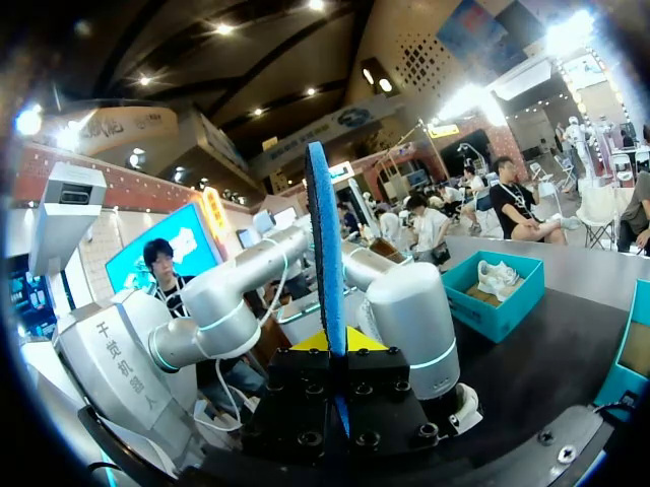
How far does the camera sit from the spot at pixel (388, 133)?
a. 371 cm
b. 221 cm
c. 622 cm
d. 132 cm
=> c.
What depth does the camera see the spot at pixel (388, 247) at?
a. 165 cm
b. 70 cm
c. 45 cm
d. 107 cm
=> a.
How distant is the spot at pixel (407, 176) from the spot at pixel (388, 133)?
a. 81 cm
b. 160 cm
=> b.
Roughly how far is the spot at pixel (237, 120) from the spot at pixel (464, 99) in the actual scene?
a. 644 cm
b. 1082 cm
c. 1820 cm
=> a.
